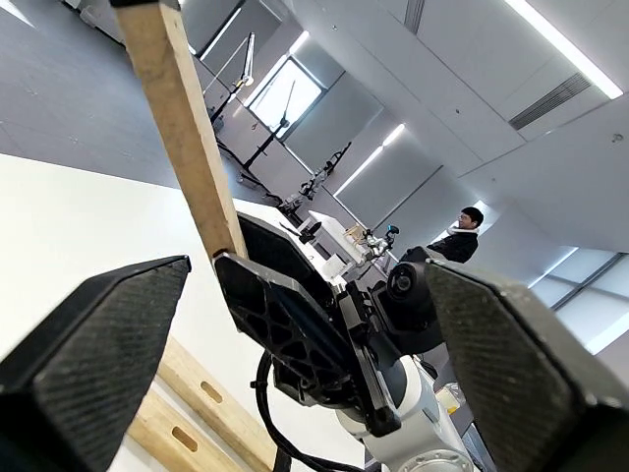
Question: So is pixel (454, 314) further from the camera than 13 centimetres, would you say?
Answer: No

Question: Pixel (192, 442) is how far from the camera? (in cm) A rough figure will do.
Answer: 29 centimetres

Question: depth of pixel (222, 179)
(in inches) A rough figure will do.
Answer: 4 inches

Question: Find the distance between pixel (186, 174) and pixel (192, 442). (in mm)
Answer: 295 millimetres

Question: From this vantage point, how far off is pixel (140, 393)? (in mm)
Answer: 73 millimetres

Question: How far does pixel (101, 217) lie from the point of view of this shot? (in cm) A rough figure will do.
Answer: 47 centimetres

